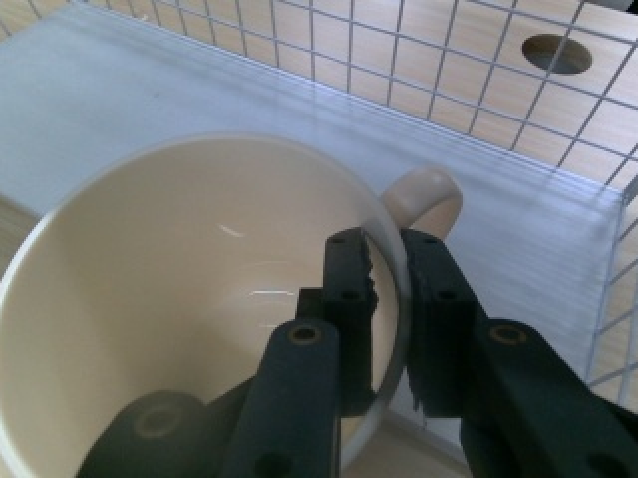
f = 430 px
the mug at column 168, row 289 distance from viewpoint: 0.174m
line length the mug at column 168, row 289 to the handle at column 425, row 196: 0.105m
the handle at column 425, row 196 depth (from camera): 0.141m
